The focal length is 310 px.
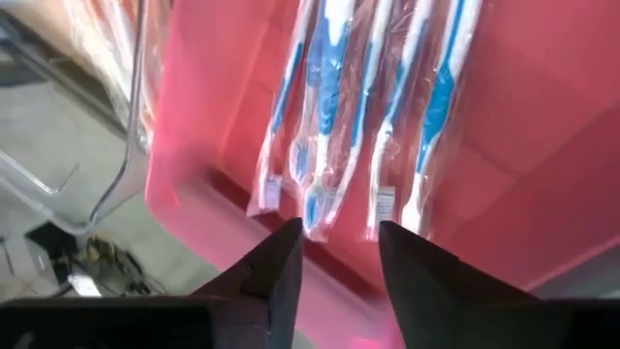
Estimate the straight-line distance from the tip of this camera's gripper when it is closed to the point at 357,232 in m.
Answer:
0.118

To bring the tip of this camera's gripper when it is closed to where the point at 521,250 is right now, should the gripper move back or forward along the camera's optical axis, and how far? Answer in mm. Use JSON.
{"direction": "forward", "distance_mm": 27}

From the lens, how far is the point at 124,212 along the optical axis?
207.8 cm

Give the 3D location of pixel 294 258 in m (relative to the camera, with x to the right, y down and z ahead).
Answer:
(-0.005, 0.022, 0.085)

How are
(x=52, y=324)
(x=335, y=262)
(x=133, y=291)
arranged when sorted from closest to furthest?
1. (x=52, y=324)
2. (x=335, y=262)
3. (x=133, y=291)

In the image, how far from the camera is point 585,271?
10.9cm

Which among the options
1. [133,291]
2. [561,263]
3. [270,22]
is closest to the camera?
[561,263]

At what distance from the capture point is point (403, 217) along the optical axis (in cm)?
19.1

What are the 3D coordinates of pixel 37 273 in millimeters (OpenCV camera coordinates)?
(-2374, 830, 2676)

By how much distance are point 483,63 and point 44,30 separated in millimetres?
343

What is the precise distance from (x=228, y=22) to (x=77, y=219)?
0.152 metres

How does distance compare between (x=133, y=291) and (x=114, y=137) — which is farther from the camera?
(x=133, y=291)

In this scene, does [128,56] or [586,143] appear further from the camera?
[128,56]

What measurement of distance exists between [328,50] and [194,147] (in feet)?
0.374

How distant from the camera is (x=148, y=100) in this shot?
0.669 feet

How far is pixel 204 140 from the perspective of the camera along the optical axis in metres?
0.217

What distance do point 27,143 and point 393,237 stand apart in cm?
25.6

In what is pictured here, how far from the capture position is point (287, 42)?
17.9cm

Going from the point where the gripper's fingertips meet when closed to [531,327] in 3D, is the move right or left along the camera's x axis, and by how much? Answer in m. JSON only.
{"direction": "right", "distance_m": 0.019}

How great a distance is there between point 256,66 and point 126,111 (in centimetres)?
9.6

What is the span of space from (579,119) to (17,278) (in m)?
4.493

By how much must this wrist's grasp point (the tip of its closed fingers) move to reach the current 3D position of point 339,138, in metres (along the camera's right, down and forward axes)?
(0.005, -0.041, 0.070)

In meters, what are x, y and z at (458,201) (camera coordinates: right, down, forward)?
(0.086, 0.014, 0.184)

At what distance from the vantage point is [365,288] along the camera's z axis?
23.9cm

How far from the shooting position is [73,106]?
0.878 feet

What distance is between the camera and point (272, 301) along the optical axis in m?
0.062
